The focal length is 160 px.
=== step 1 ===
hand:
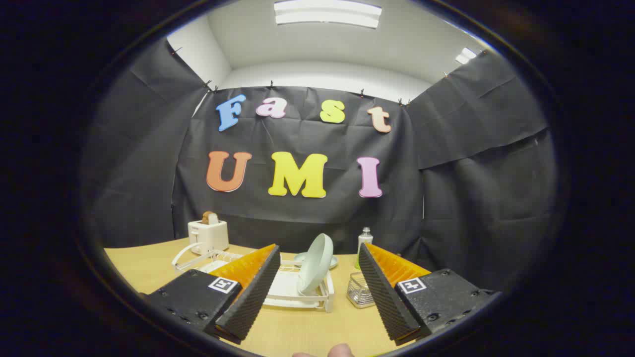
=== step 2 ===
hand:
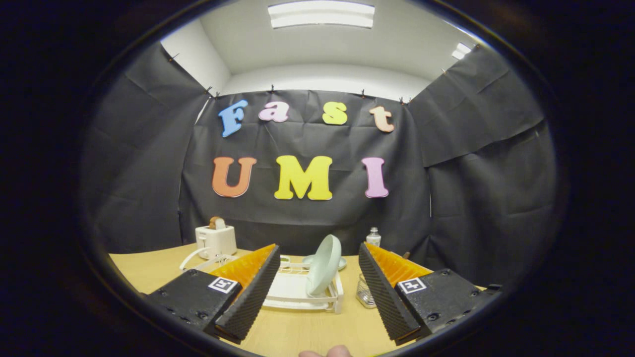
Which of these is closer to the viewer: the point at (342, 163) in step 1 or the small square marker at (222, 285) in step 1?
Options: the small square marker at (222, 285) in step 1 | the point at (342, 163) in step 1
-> the small square marker at (222, 285) in step 1
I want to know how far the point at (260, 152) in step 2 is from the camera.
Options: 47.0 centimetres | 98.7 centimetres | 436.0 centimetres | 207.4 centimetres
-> 98.7 centimetres
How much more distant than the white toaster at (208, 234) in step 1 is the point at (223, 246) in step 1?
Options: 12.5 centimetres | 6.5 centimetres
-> 12.5 centimetres
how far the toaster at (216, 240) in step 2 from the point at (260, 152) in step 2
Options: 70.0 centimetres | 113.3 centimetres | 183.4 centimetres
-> 70.0 centimetres
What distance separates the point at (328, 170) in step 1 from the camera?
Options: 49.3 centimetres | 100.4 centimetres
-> 100.4 centimetres
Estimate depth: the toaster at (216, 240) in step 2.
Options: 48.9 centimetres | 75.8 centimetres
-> 48.9 centimetres
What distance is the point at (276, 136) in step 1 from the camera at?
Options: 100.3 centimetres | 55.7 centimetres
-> 100.3 centimetres
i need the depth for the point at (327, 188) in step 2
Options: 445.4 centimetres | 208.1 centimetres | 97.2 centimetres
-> 97.2 centimetres
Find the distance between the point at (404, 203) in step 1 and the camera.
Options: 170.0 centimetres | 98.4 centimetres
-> 98.4 centimetres
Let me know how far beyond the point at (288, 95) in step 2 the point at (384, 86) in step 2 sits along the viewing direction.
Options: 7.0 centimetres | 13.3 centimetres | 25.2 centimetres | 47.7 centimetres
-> 25.2 centimetres
